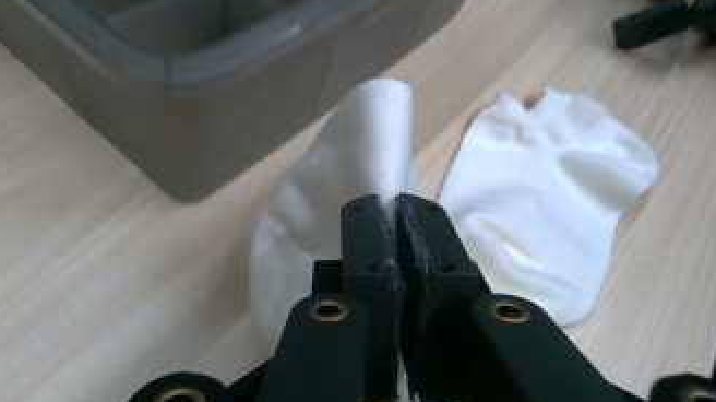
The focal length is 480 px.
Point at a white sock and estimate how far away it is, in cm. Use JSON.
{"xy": [553, 167], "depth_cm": 24.3}
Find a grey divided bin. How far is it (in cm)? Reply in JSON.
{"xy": [175, 81], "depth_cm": 12.0}
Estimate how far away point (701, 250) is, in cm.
23.5
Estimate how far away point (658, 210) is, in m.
0.244
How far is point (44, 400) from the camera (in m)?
0.146
